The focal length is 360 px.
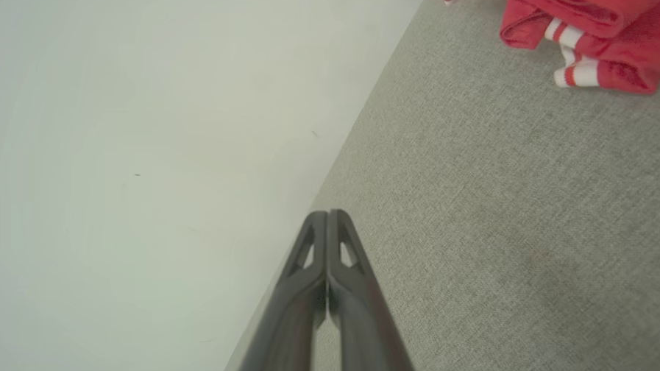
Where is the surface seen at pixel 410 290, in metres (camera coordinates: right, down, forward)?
(0.050, 0.067, 0.222)

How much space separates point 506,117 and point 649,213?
3.82 inches

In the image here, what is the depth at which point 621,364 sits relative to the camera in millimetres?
112

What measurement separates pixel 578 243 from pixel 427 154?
0.136 metres

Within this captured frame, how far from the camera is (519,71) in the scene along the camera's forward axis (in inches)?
8.25

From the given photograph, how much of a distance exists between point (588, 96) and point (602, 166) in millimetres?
38

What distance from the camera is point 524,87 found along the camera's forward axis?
0.200m

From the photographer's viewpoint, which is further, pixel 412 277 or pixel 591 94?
pixel 412 277

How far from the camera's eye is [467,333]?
0.171m

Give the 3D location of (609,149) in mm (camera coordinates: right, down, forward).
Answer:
(114, -15, 142)

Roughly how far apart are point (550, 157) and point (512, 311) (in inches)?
2.94

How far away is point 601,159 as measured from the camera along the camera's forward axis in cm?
14.4

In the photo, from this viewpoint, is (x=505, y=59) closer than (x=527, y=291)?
No

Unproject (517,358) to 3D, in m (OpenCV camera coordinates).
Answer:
(0.080, 0.074, 0.145)

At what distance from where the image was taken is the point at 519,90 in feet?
0.666

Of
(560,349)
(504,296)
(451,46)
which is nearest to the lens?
(560,349)

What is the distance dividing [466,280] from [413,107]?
18.2cm

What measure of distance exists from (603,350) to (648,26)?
0.415 ft

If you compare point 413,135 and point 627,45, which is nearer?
point 627,45

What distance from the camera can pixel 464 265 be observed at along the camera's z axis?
0.624 feet

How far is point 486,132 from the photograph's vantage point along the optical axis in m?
0.215

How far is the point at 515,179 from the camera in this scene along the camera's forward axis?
18.1 cm

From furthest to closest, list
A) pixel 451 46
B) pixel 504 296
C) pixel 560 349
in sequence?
pixel 451 46 > pixel 504 296 > pixel 560 349
